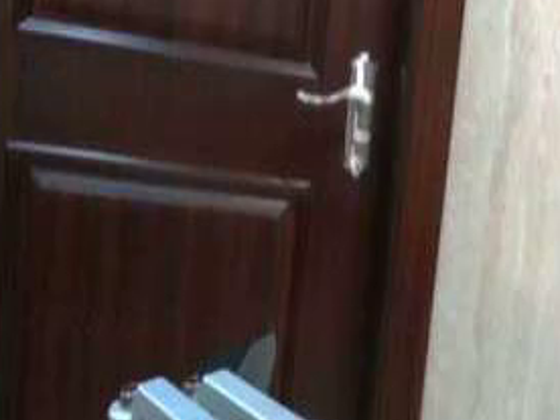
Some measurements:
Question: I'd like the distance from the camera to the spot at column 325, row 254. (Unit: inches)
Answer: 41.2 inches.

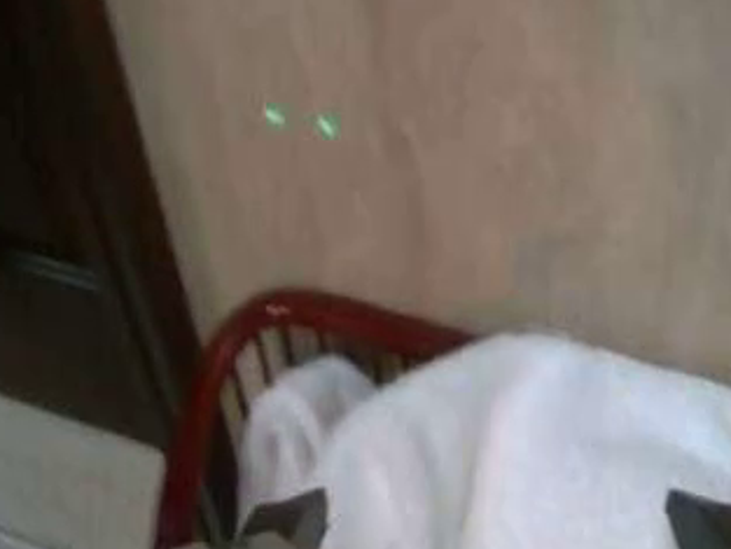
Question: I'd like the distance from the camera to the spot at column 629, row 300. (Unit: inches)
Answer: 13.4 inches.

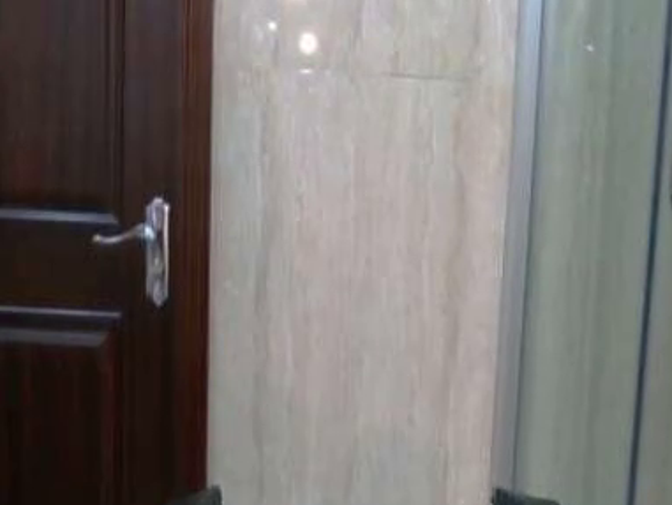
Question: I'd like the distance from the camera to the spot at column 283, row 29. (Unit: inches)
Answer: 37.5 inches.

